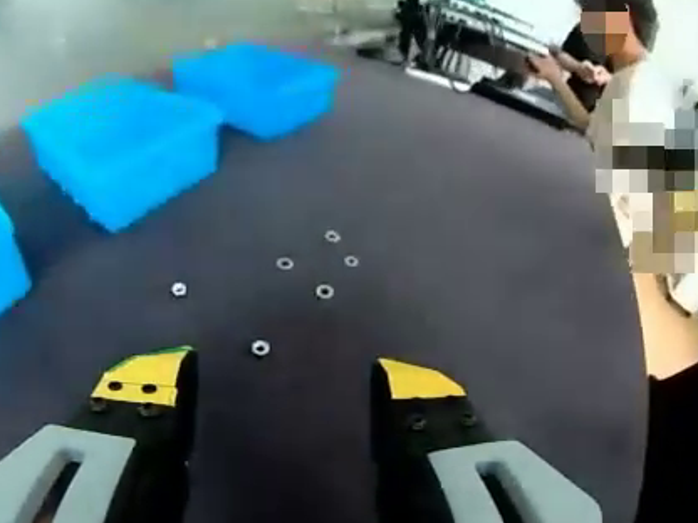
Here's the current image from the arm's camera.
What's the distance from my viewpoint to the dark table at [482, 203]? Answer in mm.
303 mm
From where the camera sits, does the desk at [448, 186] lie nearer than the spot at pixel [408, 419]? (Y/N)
N
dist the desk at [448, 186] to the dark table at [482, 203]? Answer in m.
0.035 m
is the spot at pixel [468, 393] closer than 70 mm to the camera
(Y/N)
N
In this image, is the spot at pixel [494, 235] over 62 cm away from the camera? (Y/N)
N
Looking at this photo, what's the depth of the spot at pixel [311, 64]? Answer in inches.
13.8 in
